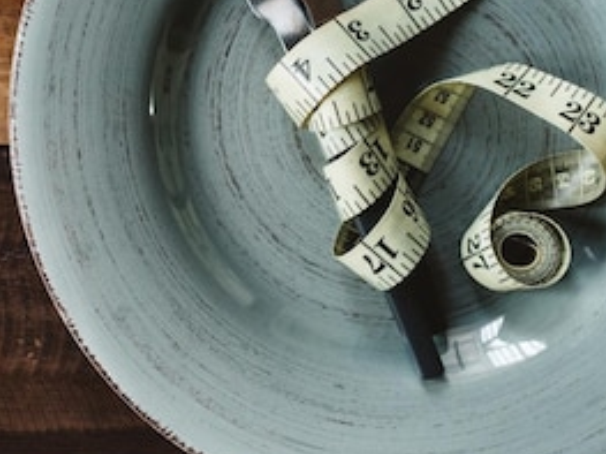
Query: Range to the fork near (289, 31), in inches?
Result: 30.5in
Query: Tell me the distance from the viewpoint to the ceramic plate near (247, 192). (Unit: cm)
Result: 79.0cm
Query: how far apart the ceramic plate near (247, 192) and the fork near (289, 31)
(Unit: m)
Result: 0.063m
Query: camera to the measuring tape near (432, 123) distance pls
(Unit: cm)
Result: 78.0cm
